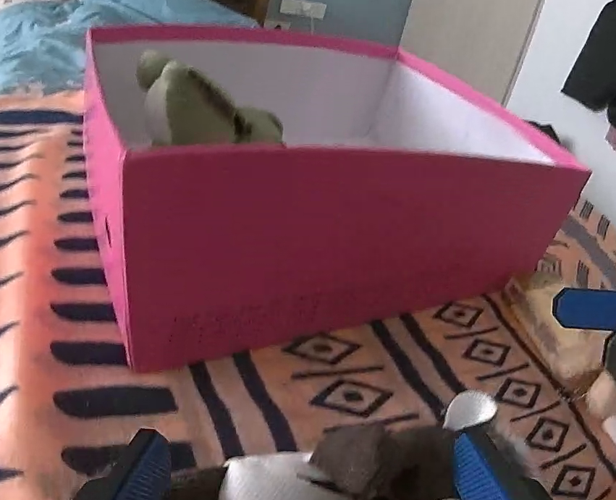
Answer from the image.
What's the distance from my viewpoint to the point at <150, 492>?
[A] 0.027 m
[B] 0.159 m
[C] 0.088 m
[D] 0.048 m
Answer: C
Which one is closer up, the point at <329, 33> or the point at <176, 446>?
[A] the point at <176, 446>
[B] the point at <329, 33>
Answer: A
depth of the point at <570, 462>
[A] 0.192 m
[B] 0.373 m
Answer: A
